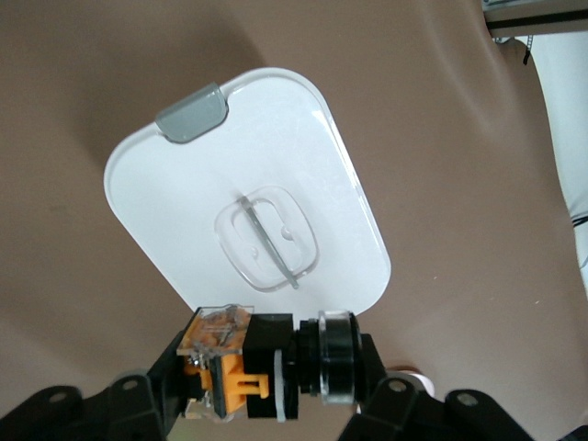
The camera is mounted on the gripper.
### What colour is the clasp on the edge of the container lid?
The clasp is grey.

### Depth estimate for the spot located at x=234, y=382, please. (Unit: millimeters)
The spot located at x=234, y=382 sits about 123 millimeters away.

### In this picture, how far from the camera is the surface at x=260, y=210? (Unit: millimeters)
About 380 millimeters.

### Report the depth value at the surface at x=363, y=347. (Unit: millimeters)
Somewhere near 140 millimeters.

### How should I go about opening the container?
Hold it steady and gently release the clasp at the edge before lifting the lid.

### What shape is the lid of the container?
It is a rectangle with rounded corners.

